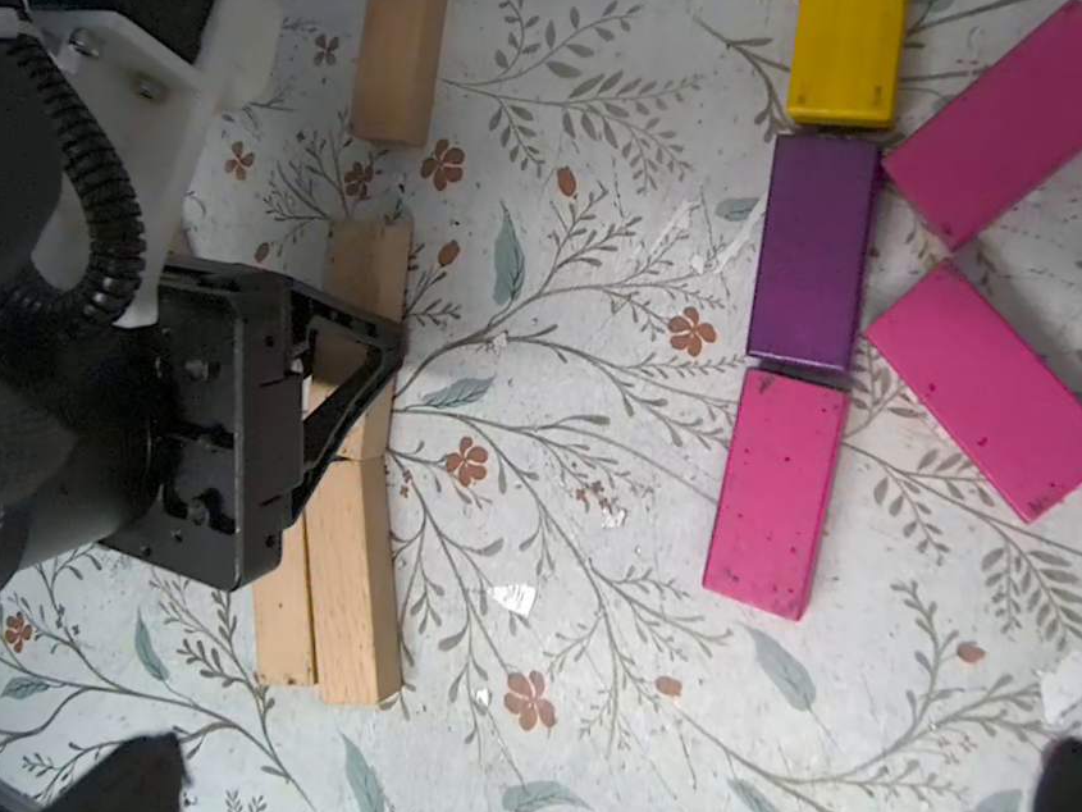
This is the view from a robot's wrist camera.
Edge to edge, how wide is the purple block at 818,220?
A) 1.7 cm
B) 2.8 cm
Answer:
B
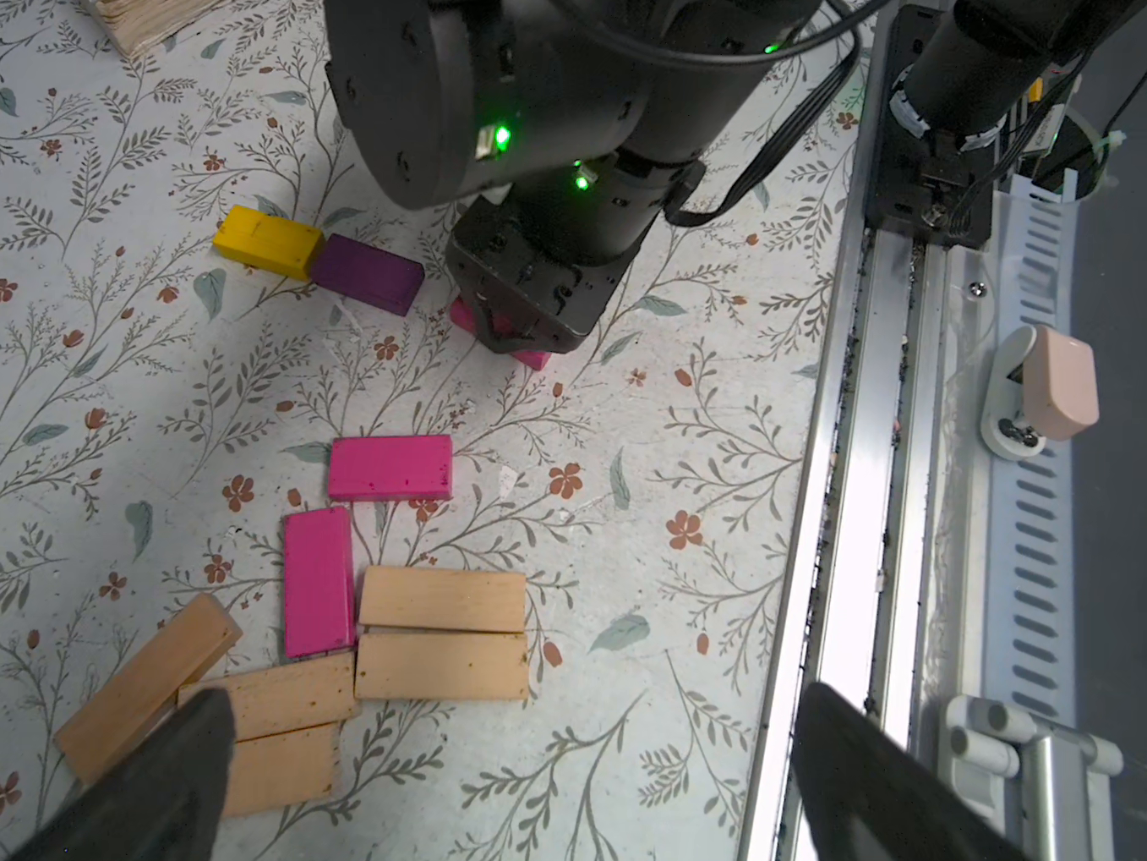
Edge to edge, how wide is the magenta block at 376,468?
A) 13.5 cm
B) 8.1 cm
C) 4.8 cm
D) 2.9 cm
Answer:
D
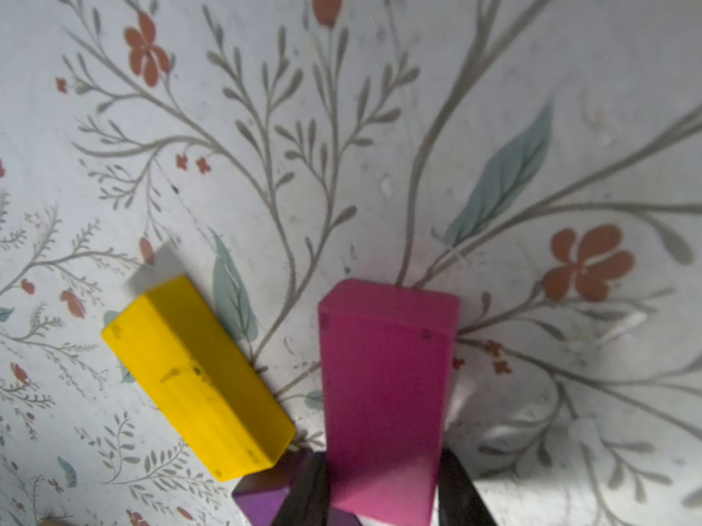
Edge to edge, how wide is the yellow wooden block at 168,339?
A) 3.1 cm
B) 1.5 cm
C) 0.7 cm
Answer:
A
